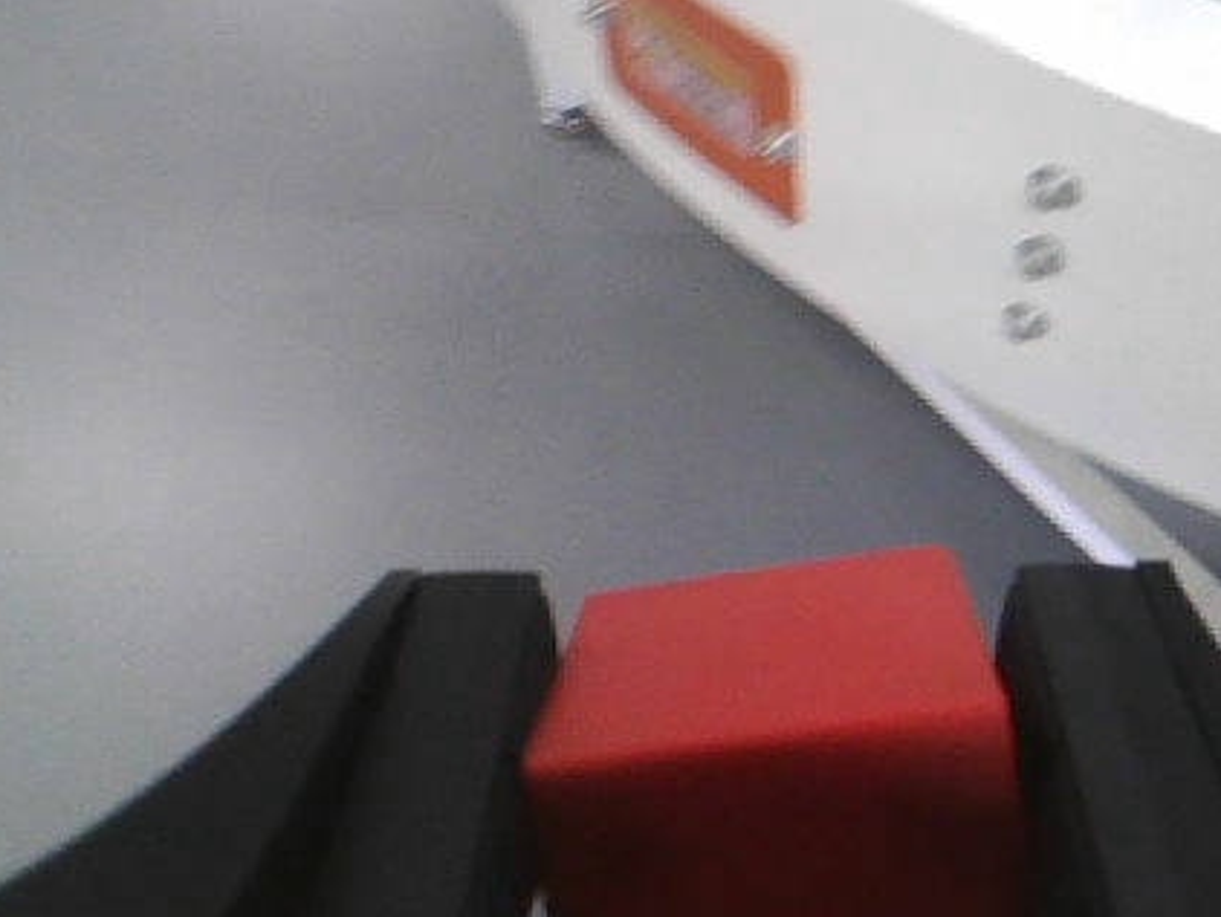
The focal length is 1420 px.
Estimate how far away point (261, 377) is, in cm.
134.3
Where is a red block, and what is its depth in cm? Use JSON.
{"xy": [773, 756], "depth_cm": 9.8}
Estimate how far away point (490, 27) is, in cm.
159.5
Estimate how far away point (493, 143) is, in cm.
151.0
